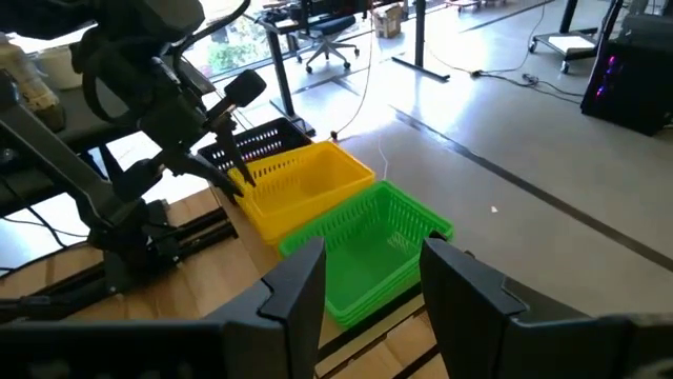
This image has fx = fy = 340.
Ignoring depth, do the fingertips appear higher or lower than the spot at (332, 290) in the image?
higher
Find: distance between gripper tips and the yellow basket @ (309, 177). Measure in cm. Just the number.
40.3
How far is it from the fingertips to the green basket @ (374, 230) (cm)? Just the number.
32.8
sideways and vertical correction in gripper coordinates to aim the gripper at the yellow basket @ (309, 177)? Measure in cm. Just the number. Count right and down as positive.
[-6.1, 10.5]
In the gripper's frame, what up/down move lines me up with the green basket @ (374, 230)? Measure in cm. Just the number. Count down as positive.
14.4
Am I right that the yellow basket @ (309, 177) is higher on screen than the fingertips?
yes
